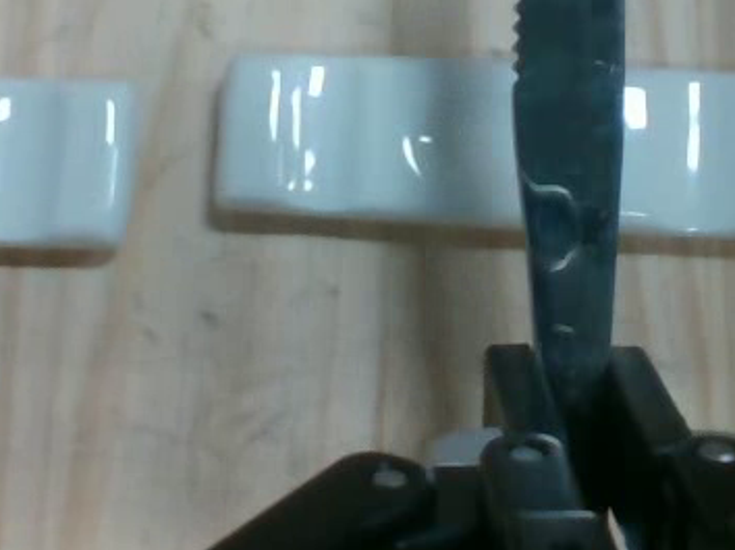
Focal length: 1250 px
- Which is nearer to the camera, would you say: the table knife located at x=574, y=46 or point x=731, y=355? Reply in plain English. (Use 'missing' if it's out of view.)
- The nearer one is the table knife located at x=574, y=46.
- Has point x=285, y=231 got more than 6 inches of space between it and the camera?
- yes
